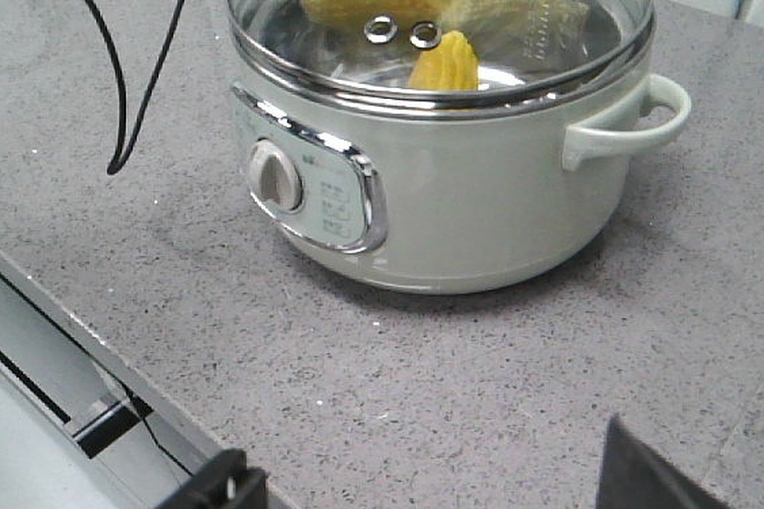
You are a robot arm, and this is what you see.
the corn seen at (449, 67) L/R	Right
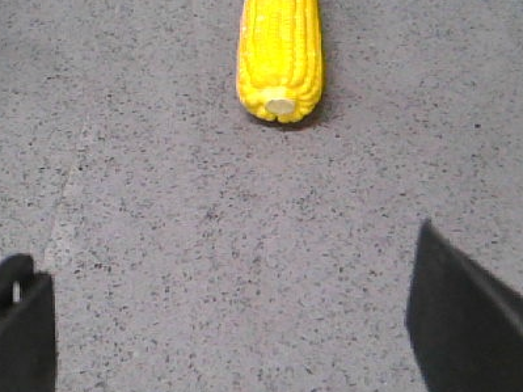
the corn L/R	Right
